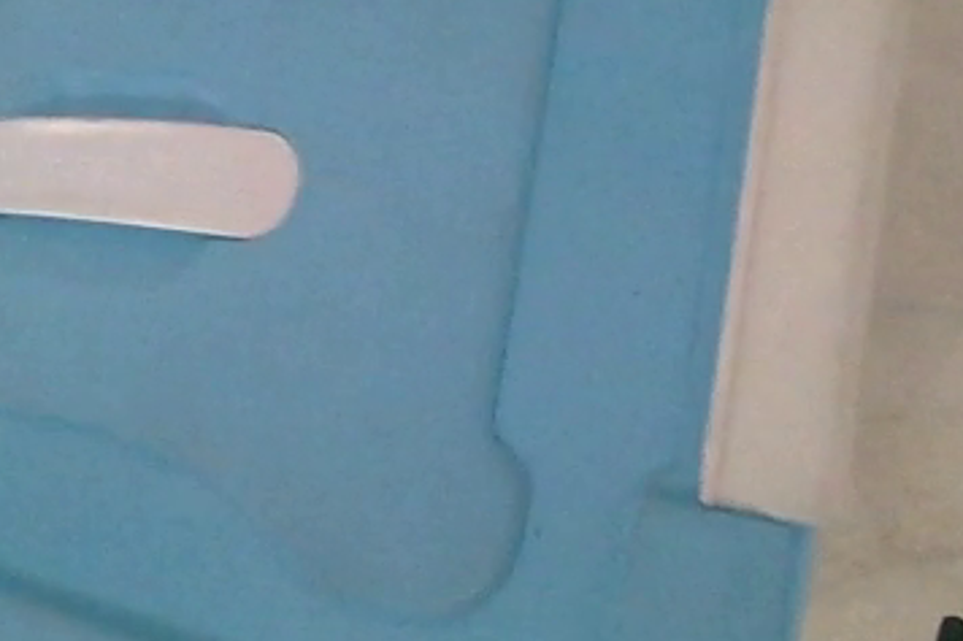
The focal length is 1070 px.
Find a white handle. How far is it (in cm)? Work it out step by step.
Location: (117, 179)
Endpoints: (116, 224), (127, 119)
Apparent size = sqrt((127 - 116)**2 + (224 - 119)**2) = 106 px
Actual size ~ 2.5 cm
Distance = focal length * actual size / apparent size = 1070 * 2.5 / 106 = 25.2 cm
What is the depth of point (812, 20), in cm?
17.8
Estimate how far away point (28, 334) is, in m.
0.254
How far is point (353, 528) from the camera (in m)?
0.203
